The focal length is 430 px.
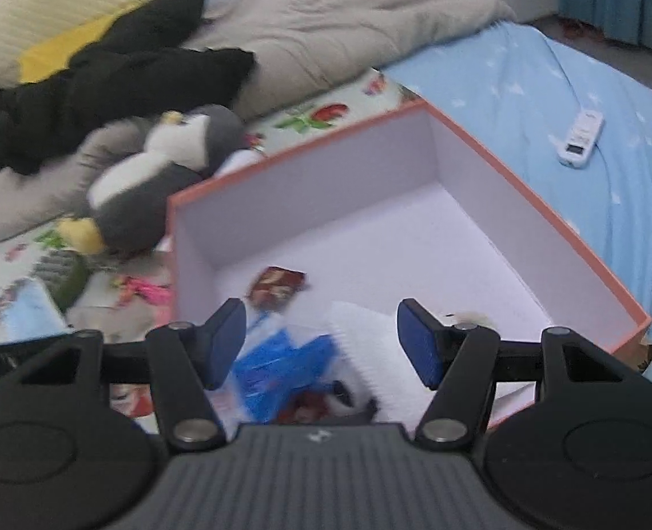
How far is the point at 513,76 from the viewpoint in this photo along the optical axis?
2.090 ft

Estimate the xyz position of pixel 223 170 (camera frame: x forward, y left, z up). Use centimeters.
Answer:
(57.1, 14.3, 13.1)

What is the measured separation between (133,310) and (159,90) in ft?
1.234

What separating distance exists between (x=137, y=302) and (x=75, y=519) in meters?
0.486

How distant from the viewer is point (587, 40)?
1699 millimetres

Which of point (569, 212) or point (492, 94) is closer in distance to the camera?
point (569, 212)

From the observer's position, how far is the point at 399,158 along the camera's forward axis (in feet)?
1.559

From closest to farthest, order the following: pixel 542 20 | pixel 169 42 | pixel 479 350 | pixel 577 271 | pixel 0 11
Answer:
pixel 479 350 < pixel 577 271 < pixel 169 42 < pixel 0 11 < pixel 542 20

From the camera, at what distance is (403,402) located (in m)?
0.279

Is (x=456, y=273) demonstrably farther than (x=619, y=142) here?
No

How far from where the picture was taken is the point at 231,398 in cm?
24.3

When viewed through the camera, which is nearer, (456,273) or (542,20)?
(456,273)

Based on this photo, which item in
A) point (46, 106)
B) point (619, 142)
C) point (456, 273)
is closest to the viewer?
point (456, 273)

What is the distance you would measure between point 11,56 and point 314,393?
6.848 feet

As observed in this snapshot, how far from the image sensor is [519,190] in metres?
0.323

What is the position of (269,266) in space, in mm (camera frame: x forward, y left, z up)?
(454, 60, -2)

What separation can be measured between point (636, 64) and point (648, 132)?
1.626 m

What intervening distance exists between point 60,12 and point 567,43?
2495 millimetres

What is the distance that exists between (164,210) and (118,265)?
4.86 inches

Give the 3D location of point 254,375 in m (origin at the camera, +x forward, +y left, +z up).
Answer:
(0.252, 0.043, -0.068)

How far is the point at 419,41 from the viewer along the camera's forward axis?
0.752 meters

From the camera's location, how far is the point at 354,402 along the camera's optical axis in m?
0.312

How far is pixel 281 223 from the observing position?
494 mm
